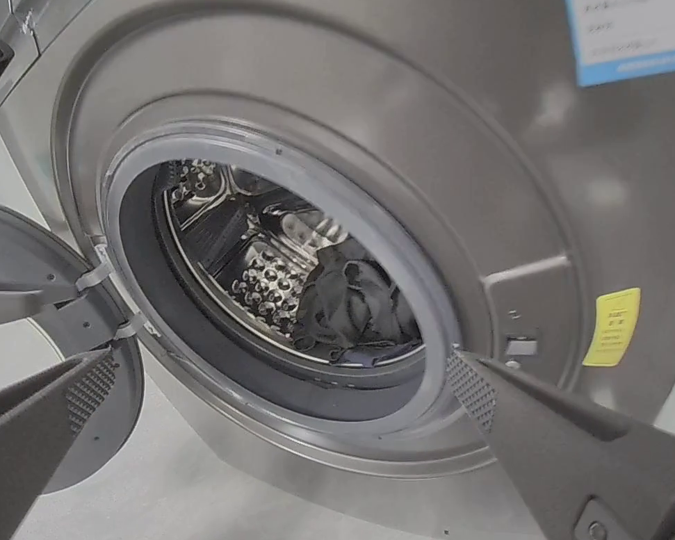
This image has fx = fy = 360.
Question: whats closer to the camera the point at (400, 42) or the point at (209, 314)
(A) the point at (209, 314)
(B) the point at (400, 42)
Answer: B

Question: Are the camera and the point at (103, 222) separated by more than 50cm?
(A) No
(B) Yes
Answer: A

Question: Distance of the point at (416, 46) from the lens?
(A) 11.7cm
(B) 23.9cm
Answer: A

Question: In this picture, how far from the camera is the point at (554, 226)?
(A) 27.7cm
(B) 14.8cm
Answer: B

Question: the point at (340, 402) further than 18cm from cam
(A) No
(B) Yes
Answer: B

Question: Please tell me the depth of the point at (389, 95) as seen from the camera.
(A) 29.1cm
(B) 13.6cm
Answer: B

Question: Compute the norm of the vector from the point at (400, 42) to the point at (209, 314).
(A) 79.2cm
(B) 38.9cm
Answer: B

